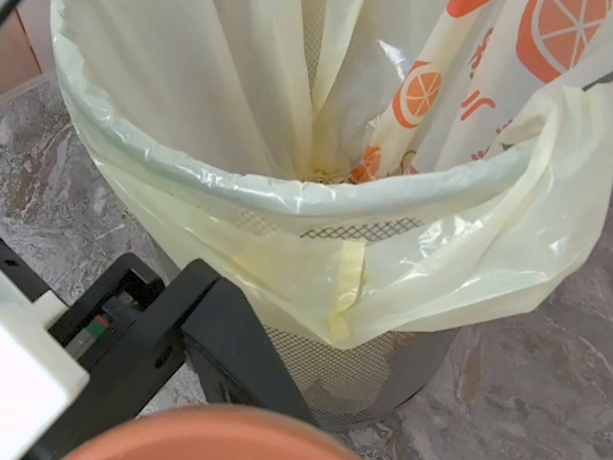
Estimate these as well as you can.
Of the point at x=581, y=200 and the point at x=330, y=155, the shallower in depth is the point at x=581, y=200.
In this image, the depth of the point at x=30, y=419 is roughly eight centimetres.
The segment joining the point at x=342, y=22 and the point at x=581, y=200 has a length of twenty-six centimetres.
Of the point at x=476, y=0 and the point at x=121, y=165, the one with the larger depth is the point at x=476, y=0.
